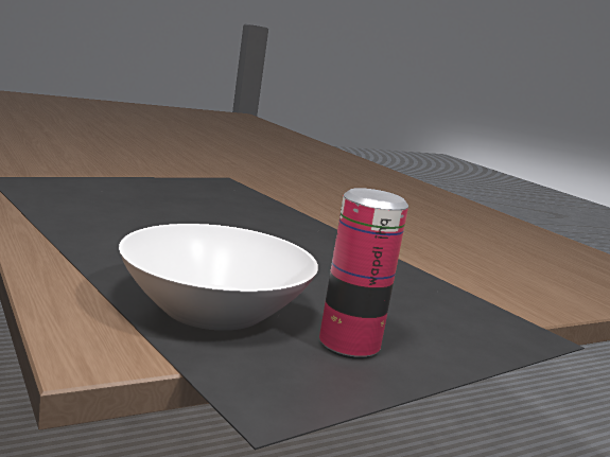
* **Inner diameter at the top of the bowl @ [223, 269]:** 168 mm
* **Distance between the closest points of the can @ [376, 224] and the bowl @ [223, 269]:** 14 mm
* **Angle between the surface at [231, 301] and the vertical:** 30 deg
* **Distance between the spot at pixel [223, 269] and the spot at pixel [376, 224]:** 202 mm
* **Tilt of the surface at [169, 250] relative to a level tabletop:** 53 deg
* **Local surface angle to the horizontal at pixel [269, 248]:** 60 deg
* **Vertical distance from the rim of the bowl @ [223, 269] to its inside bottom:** 48 mm
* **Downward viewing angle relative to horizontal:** 15 deg
